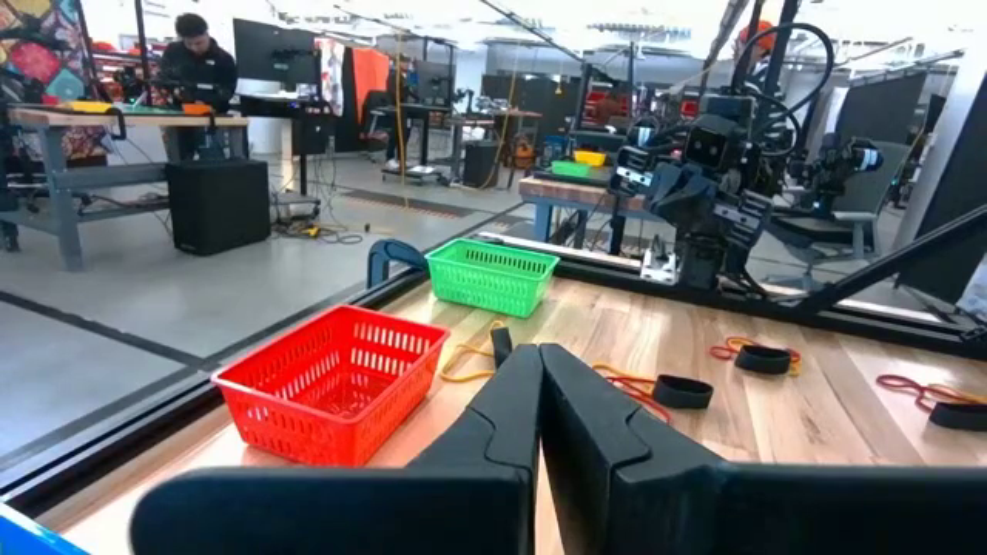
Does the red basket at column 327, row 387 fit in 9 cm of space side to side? no
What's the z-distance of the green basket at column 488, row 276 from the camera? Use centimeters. 60.5
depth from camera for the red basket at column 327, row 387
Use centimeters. 42.9
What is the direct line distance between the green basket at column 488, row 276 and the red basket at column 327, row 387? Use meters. 0.242
